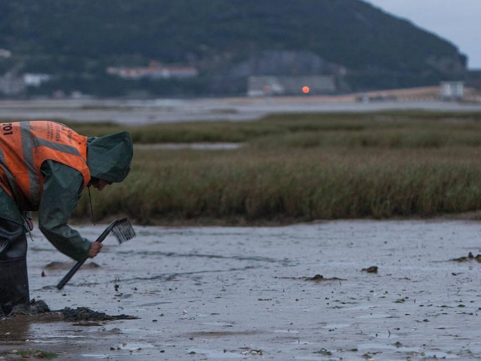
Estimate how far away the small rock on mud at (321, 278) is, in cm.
1696.2
